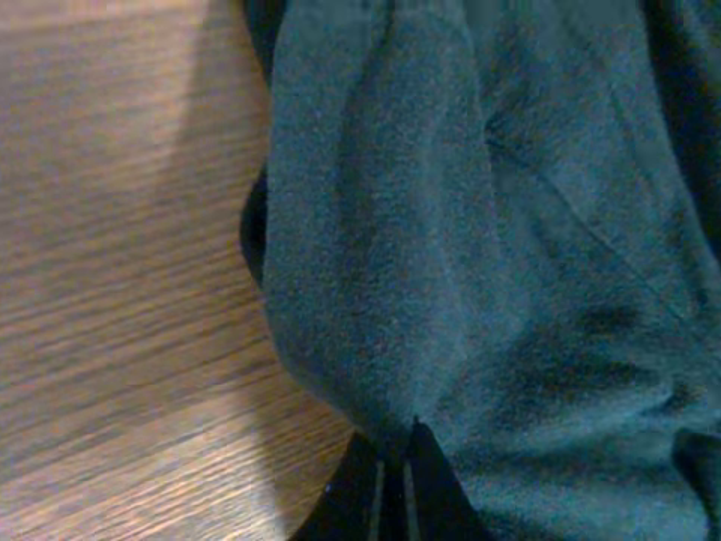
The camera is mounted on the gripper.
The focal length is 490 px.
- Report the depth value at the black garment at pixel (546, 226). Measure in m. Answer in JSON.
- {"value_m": 0.126}
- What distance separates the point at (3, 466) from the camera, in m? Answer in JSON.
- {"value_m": 0.107}
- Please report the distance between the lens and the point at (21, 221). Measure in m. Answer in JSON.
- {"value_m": 0.110}
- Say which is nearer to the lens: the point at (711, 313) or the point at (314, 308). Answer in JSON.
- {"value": "point at (314, 308)"}
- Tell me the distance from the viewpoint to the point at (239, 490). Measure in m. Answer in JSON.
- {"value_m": 0.120}
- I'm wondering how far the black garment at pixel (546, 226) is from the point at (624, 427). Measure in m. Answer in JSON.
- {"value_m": 0.058}
